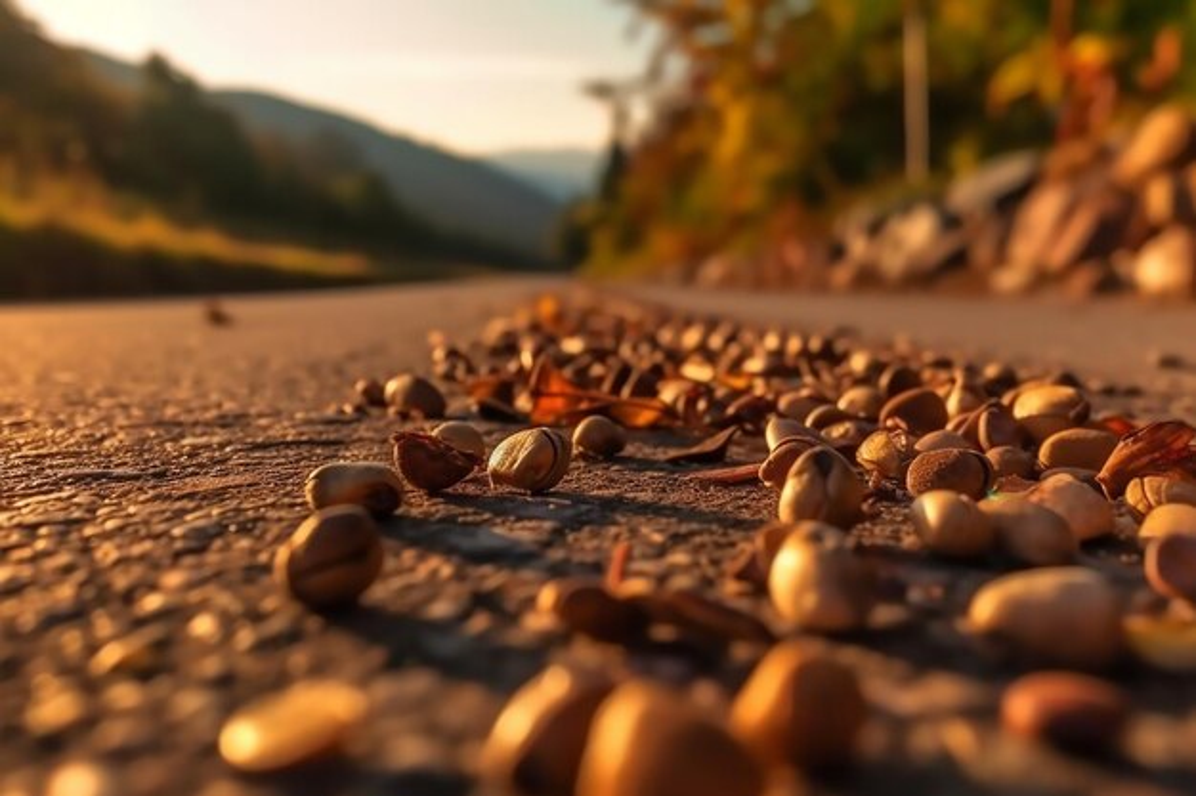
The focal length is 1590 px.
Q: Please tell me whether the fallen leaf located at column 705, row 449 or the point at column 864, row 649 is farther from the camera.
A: fallen leaf located at column 705, row 449
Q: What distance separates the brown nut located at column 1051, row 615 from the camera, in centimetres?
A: 27.3
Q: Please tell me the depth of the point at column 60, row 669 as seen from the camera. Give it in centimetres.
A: 27.8
